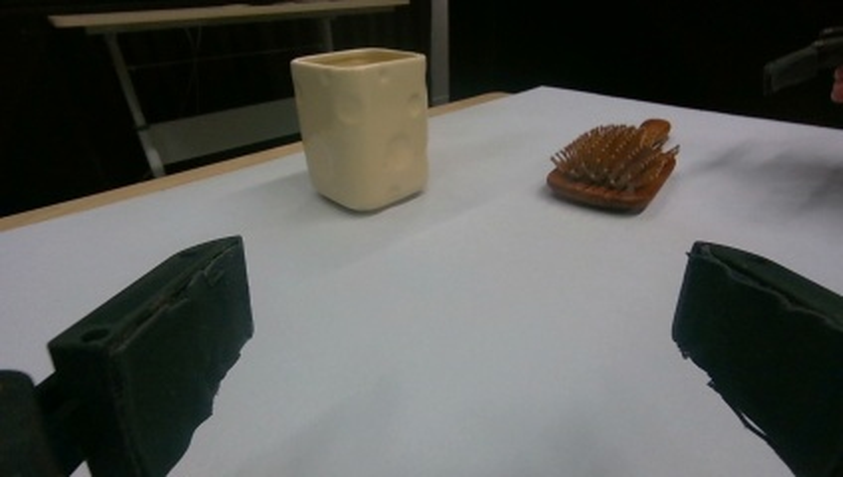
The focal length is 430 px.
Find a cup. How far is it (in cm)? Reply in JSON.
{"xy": [358, 86], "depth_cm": 29.0}
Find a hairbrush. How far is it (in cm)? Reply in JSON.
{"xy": [615, 163], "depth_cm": 34.5}
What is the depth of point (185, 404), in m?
0.07
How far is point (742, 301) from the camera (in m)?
0.07
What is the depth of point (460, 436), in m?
0.17
